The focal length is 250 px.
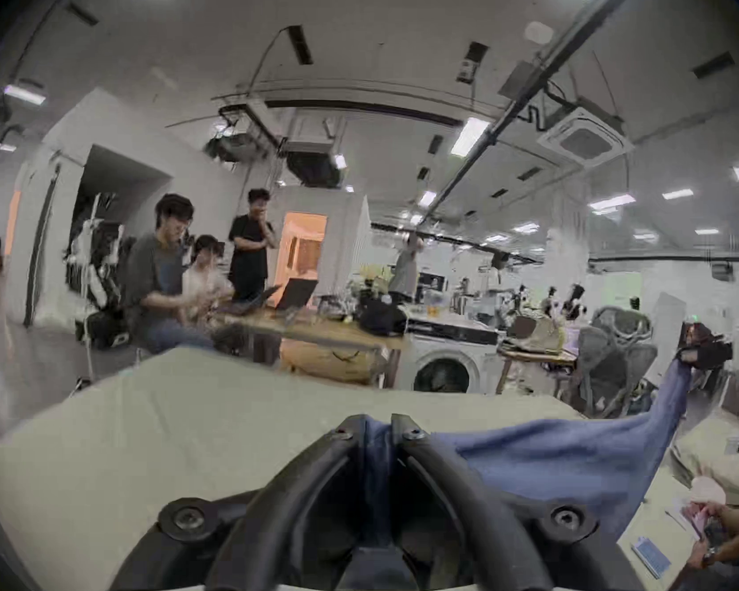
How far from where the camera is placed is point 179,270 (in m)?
1.341

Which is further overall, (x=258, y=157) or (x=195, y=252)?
(x=258, y=157)

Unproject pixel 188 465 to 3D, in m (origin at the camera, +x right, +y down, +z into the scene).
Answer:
(-0.416, 0.380, 0.387)

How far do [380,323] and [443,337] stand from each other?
14.80 inches

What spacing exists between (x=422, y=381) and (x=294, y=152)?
507.4 cm

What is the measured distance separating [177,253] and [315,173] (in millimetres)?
4642

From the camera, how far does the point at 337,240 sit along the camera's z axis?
627.0 cm

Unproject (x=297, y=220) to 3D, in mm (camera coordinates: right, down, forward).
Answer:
(-1862, -1960, 6243)

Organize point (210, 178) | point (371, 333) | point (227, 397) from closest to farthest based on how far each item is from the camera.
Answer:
point (227, 397) < point (371, 333) < point (210, 178)

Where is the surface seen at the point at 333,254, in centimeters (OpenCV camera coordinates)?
(-91.2, -104.5, 628.6)

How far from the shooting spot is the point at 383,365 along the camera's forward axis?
144.5 centimetres

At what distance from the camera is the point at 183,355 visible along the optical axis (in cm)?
96.9

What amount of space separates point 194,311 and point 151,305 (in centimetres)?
52.6

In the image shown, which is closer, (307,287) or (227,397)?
(227,397)

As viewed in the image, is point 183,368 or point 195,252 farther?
point 195,252

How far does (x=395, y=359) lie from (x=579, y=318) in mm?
3922

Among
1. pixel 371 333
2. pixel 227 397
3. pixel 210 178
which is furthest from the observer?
pixel 210 178

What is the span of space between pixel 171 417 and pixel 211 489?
30.4 centimetres

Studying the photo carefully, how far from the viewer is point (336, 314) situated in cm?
152.5

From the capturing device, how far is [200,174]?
4.146 meters

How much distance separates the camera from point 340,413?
32.36 inches

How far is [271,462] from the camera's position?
50.1 centimetres

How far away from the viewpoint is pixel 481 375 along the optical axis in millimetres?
1396
